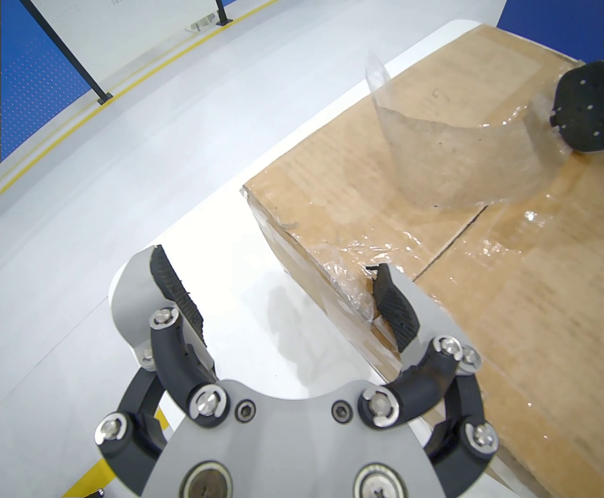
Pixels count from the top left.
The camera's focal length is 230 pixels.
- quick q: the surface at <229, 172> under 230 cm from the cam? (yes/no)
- Yes.
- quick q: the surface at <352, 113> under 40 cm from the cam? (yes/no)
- Yes.
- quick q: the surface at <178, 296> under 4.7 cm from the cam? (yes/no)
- No.
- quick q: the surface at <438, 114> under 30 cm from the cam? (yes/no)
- Yes.
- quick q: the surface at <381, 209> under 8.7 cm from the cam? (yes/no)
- No.
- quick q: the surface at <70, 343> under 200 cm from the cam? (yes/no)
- Yes.
